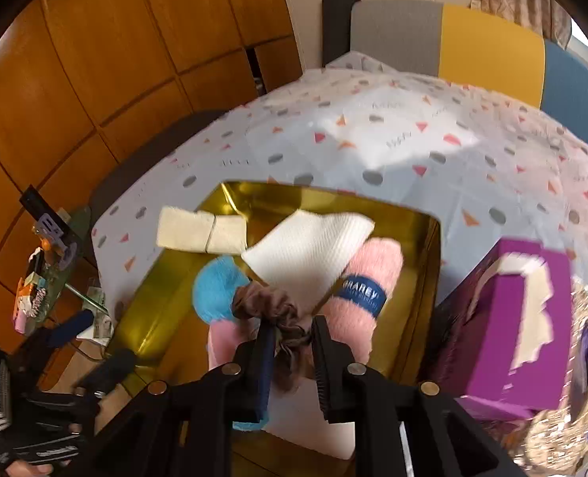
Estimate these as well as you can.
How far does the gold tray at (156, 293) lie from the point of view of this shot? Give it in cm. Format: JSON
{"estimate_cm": 24.9}

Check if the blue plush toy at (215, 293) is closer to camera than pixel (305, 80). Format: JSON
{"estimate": true}

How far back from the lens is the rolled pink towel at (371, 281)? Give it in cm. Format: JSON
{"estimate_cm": 19.3}

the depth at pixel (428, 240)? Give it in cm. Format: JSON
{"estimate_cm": 22.6}

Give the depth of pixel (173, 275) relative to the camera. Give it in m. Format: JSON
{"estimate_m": 0.271}

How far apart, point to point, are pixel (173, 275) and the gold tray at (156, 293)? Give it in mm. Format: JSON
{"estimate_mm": 32}

